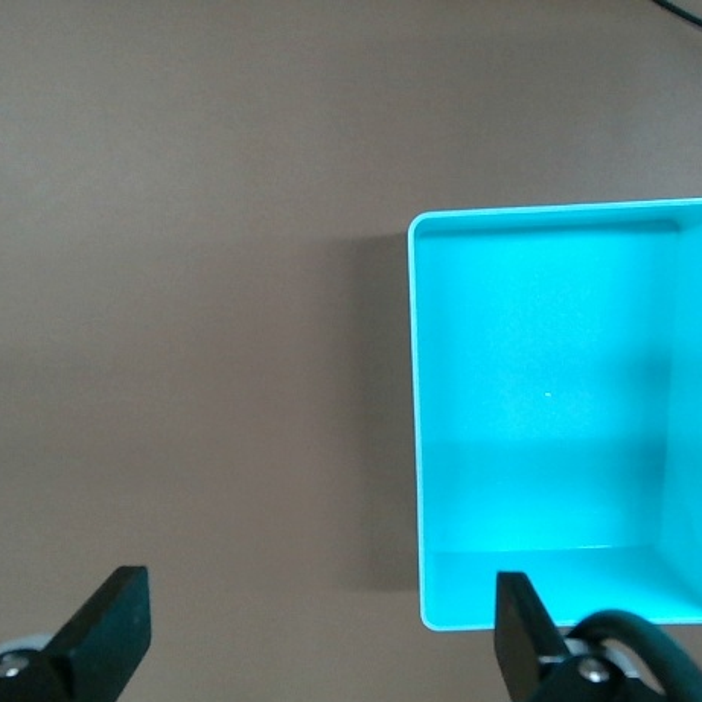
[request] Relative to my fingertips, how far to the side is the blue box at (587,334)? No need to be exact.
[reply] Roughly 20 centimeters right for the blue box at (587,334).
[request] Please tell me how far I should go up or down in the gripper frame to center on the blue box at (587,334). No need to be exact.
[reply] 5 centimeters up in the wrist view.
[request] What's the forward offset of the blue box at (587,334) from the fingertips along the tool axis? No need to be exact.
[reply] Close to 35 centimeters.
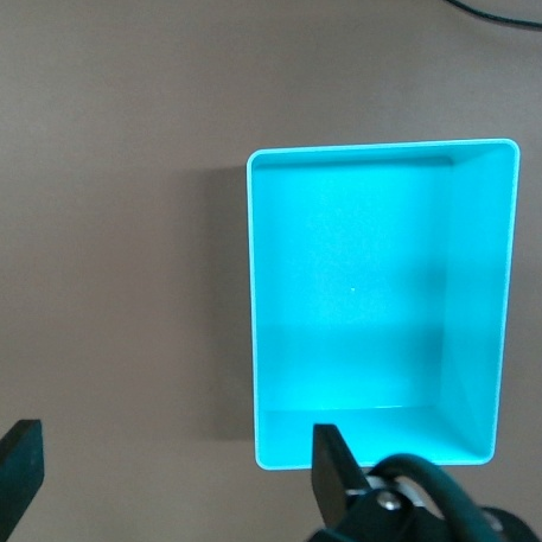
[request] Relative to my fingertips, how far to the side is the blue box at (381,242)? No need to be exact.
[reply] Roughly 21 centimeters right for the blue box at (381,242).
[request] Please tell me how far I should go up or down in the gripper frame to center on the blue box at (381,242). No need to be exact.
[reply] 4 centimeters up in the wrist view.
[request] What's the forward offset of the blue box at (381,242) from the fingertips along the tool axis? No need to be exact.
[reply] Close to 36 centimeters.
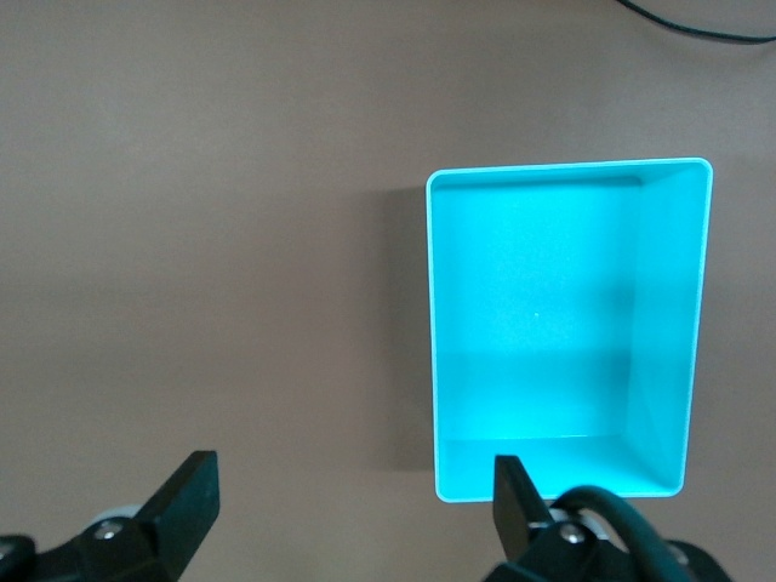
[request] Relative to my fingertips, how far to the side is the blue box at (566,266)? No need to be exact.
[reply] Roughly 20 centimeters right for the blue box at (566,266).
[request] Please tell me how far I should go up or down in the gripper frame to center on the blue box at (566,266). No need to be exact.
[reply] 5 centimeters up in the wrist view.
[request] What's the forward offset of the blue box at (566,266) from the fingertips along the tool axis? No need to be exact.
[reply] Close to 35 centimeters.
